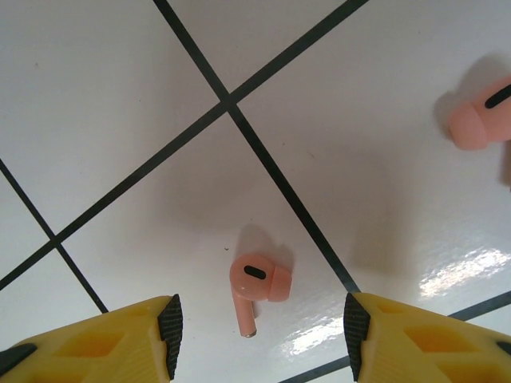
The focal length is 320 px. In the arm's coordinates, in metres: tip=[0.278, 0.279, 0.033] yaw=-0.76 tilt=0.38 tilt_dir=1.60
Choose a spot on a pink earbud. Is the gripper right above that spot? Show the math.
Pink earbud: at (254, 286)
Spot straight below the gripper: (272, 291)
Gap right in the image: about -0.006 m
Gap up in the image: about 0.002 m
Image right, in the arm's axes = (cos(yaw), sin(yaw)) = (cos(-0.76), sin(-0.76)) = (0.725, -0.689)
Image up, in the arm's axes = (-sin(yaw), cos(yaw)) = (0.689, 0.725)
Move = gap right * image right + gap up * image up = -0.006 * (0.725, -0.689) + 0.002 * (0.689, 0.725) = (-0.003, 0.006) m
New position = tip + move = (0.278, 0.279) + (-0.003, 0.006) = (0.275, 0.285) m
Distance to move = sqrt((-0.003)^2 + 0.006^2) = 0.007 m
Lined up (within 0.02 m)? 0.007 < 0.02, so yes
